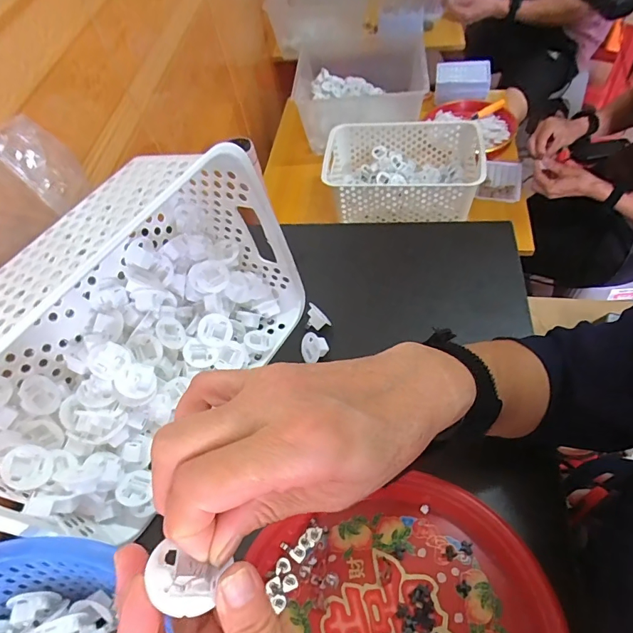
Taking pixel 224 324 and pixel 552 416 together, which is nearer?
pixel 552 416

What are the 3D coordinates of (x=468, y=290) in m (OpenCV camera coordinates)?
(0.177, -0.029, 0.487)

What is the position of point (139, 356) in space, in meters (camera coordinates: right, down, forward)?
(-0.166, 0.040, 0.408)

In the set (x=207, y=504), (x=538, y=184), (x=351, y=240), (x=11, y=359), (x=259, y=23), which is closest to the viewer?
(x=207, y=504)

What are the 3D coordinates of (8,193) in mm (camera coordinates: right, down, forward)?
(-234, -92, 350)

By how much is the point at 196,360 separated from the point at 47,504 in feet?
0.55

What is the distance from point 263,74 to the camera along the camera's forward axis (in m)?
1.41

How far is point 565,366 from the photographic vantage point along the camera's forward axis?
1.011 feet

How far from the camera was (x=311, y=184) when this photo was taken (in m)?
1.06

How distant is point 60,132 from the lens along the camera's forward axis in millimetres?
513

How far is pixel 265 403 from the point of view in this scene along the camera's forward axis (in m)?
0.16

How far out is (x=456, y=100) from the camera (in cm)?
116.4

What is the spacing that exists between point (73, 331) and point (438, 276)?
38.2 centimetres

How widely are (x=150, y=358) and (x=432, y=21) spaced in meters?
1.87

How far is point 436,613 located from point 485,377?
200mm

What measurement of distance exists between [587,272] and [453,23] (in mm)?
1260

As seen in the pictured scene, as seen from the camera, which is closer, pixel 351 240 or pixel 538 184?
pixel 351 240

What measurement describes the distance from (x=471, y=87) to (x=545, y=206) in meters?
0.42

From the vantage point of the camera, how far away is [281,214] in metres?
1.05

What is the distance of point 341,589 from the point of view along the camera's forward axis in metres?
0.32

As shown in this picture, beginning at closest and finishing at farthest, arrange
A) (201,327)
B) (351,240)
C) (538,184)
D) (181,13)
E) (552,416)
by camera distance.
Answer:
(552,416), (201,327), (351,240), (181,13), (538,184)

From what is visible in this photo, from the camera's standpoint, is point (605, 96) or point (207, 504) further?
point (605, 96)

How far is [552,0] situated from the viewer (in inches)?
52.51
